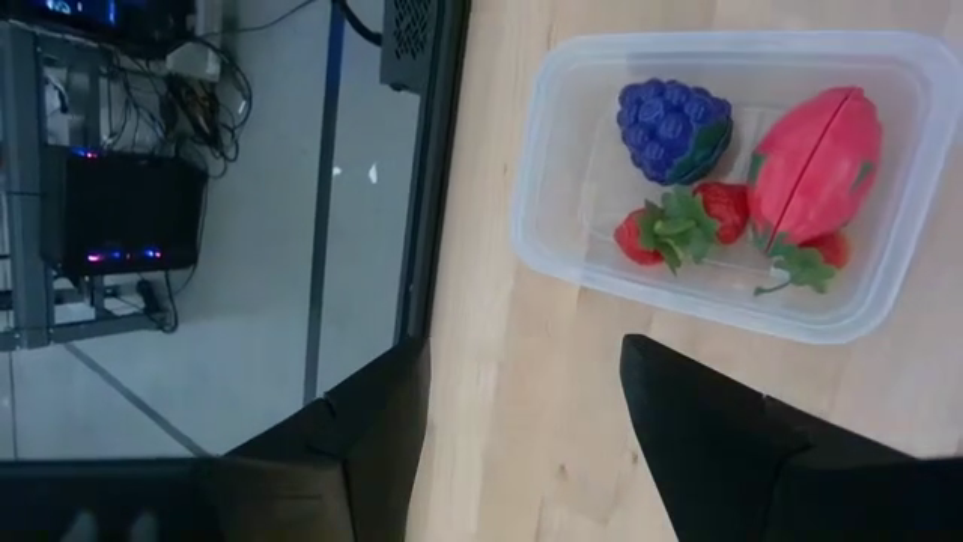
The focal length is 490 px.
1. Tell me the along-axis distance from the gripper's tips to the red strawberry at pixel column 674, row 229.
13.6 cm
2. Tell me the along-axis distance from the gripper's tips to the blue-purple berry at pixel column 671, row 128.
13.6 cm
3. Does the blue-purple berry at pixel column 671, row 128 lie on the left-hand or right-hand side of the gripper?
right
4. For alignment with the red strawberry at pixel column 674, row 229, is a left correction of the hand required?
no
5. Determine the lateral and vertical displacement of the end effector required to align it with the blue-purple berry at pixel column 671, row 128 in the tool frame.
7.5 cm right, 4.3 cm up
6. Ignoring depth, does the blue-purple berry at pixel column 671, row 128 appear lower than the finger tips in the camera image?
no
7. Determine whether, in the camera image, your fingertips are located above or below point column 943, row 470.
above
